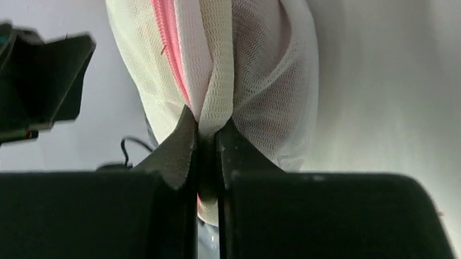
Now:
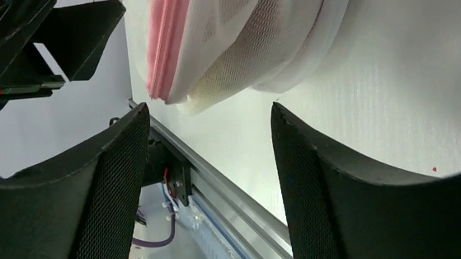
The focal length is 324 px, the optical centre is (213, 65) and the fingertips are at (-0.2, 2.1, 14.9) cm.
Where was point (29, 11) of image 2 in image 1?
out of view
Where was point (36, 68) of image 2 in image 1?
[26, 109]
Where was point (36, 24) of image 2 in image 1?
out of view
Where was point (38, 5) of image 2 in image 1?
out of view
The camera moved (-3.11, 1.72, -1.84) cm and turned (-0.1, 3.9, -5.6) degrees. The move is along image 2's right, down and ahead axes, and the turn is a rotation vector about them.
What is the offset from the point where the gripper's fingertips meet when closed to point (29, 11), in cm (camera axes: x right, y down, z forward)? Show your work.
Match in image 1: out of view, so can't triangulate
Estimated depth ~ 18.5 cm
Right of the camera ~ -10.7 cm
Down from the camera ~ -3.1 cm
Offset = (right, down, depth) - fingertips = (-10.7, -3.1, 18.5) - (-0.2, 2.1, 14.9) = (-10.5, -5.2, 3.6) cm
Would the fingertips close on that exact spot? no
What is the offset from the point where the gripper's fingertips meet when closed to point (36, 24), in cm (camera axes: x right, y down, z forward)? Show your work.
Match in image 1: out of view, so can't triangulate
Estimated depth ~ 18.8 cm
Right of the camera = (x - centre x) * depth / focal length = (36 - 213) * 18.8 / 324 = -10.3 cm
Down from the camera = (y - centre y) * depth / focal length = (24 - 65) * 18.8 / 324 = -2.4 cm
Offset = (right, down, depth) - fingertips = (-10.3, -2.4, 18.8) - (-0.2, 2.1, 14.9) = (-10.1, -4.5, 3.9) cm
Would the fingertips close on that exact spot? no
